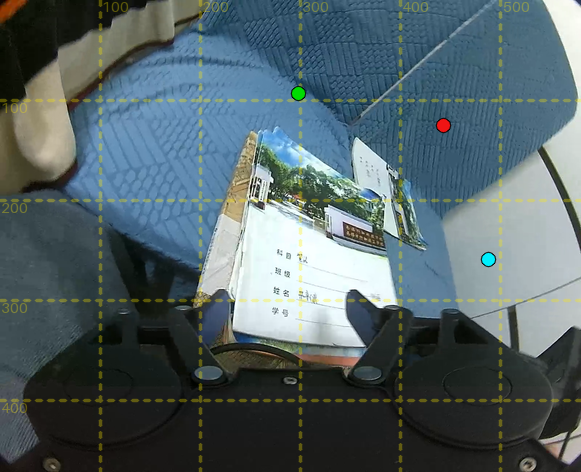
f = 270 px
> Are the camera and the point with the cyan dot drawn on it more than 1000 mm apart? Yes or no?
No
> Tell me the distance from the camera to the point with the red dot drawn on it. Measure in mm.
Around 452 mm.
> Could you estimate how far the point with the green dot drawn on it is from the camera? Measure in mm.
It's roughly 465 mm from the lens.
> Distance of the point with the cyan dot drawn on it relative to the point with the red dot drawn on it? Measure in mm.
It's about 375 mm.
